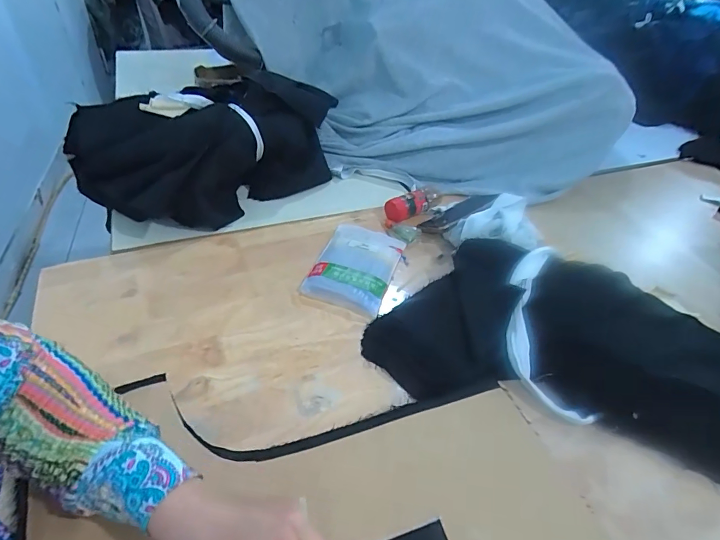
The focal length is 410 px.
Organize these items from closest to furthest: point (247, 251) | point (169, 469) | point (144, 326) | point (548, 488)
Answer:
point (169, 469) → point (548, 488) → point (144, 326) → point (247, 251)

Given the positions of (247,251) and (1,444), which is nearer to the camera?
(1,444)

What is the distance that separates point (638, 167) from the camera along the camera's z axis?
0.991 metres

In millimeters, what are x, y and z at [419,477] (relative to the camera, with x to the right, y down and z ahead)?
(53, 188, 371)

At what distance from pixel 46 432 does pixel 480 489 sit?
0.351 metres

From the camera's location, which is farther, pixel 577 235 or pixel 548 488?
pixel 577 235

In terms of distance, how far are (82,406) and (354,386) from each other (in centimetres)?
26.0

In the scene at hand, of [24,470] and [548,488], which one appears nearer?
[24,470]

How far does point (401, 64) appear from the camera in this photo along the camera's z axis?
86.2 cm

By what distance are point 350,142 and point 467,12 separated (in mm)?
339

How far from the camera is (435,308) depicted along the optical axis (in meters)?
0.529

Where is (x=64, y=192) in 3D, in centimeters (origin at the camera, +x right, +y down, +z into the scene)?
(-131.6, -34.6, 180.4)

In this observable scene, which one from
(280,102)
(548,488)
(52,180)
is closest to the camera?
(548,488)

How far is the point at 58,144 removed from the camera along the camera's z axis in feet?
6.388

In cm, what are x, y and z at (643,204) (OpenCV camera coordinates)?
(60.0, -13.8, 87.7)

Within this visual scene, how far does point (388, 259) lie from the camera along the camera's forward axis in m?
0.619

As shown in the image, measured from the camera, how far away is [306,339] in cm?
51.4

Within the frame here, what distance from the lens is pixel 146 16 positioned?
90.30 inches

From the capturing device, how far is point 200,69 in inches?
40.05

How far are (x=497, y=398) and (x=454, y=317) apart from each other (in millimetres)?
110

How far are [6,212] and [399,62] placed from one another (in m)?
2.006

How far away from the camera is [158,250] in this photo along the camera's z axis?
61.9cm

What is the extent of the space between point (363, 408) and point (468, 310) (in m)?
0.183
